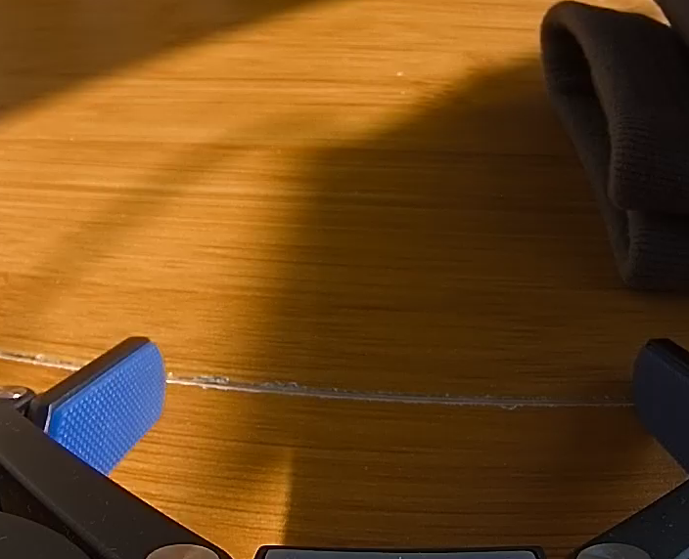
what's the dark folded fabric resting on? it's resting on the wooden surface.
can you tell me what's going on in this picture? an open gripper is over a sunlit wooden surface with a pale line across it, and some dark folded fabric sits at the upper right.
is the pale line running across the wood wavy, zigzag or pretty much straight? it's pretty much straight, with just a slight curve.
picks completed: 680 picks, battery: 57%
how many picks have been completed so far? 680 picks
Tell me how far it is between the surface at column 580, row 286 and the wooden table at pixel column 200, row 154. Give it in centimetres. Digits only. 12.0
